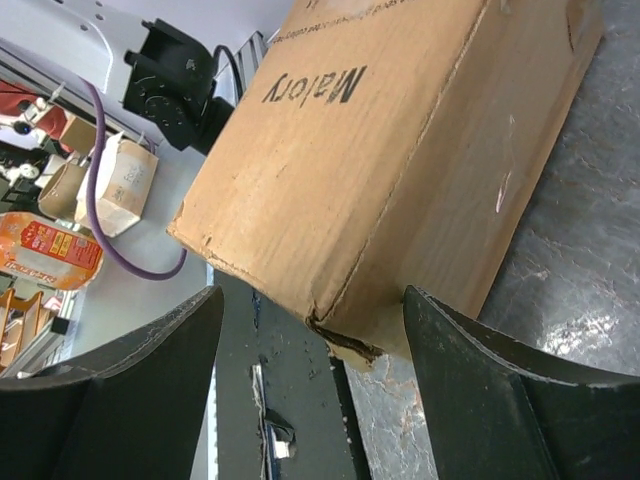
(1) I need to center on the box at pixel (374, 165). Shift left or right?
Solution: Should be right.
(2) Tell me the along-axis distance from the gripper's tips to the box at pixel (374, 165). I need it in cm.
Solution: The box at pixel (374, 165) is 3.5 cm ahead.
